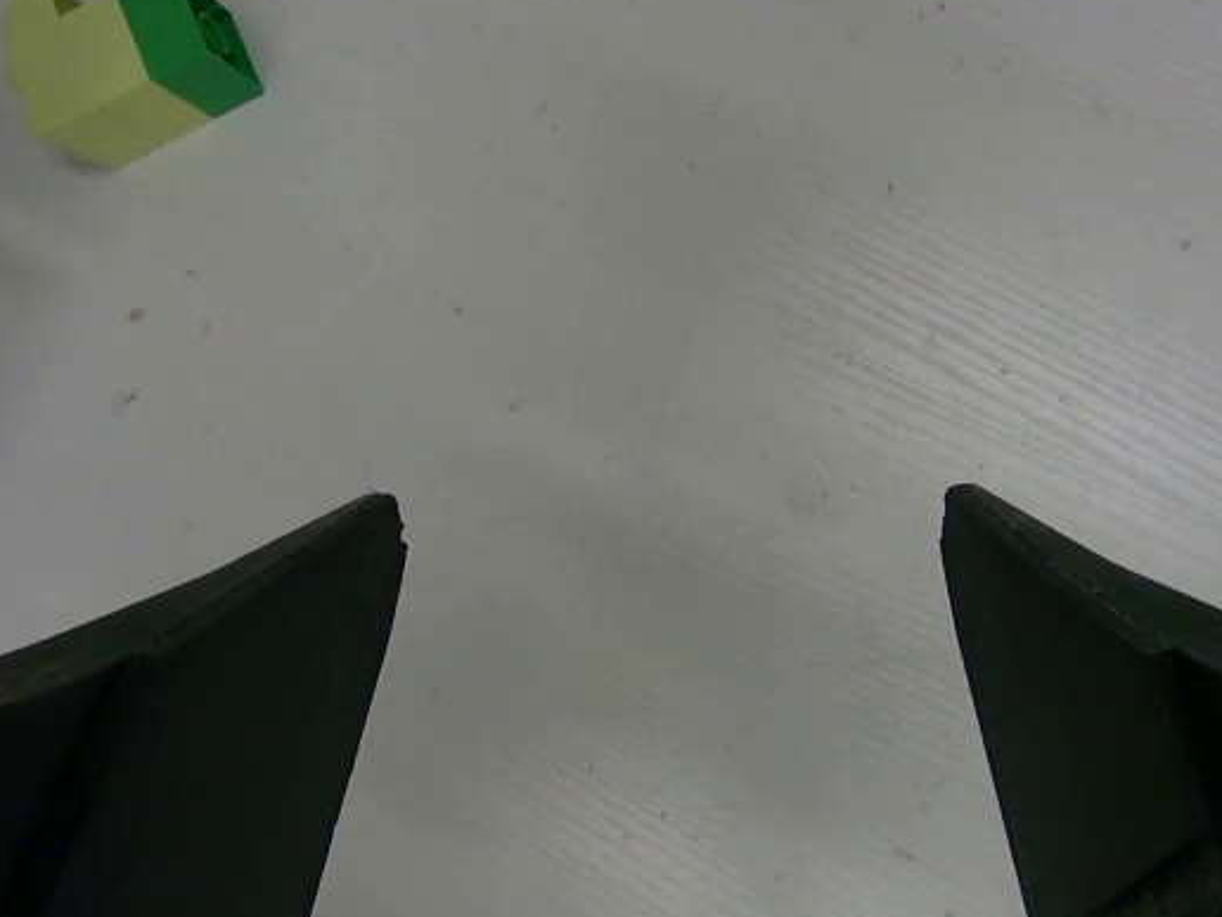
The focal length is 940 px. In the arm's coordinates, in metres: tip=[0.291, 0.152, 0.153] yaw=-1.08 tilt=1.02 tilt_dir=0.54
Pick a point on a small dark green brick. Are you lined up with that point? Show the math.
Small dark green brick: at (185, 34)
Going straight down, the gripper lands at: (725, 519)
Offset right in the image ≈ -0.154 m
Offset up in the image ≈ 0.142 m
Image right, in the arm's axes = (cos(yaw), sin(yaw)) = (cos(-1.08), sin(-1.08)) = (0.471, -0.882)
Image up, in the arm's axes = (-sin(yaw), cos(yaw)) = (0.882, 0.471)
Move = offset right × image right + offset up × image up = -0.154 × (0.471, -0.882) + 0.142 × (0.882, 0.471) = (0.053, 0.203) m
New position = tip + move = (0.291, 0.152) + (0.053, 0.203) = (0.344, 0.355) m
Distance to move = √(0.053² + 0.203²) = 0.210 m
Lined up (within 0.02 m)? 0.210 ≥ 0.02, so no
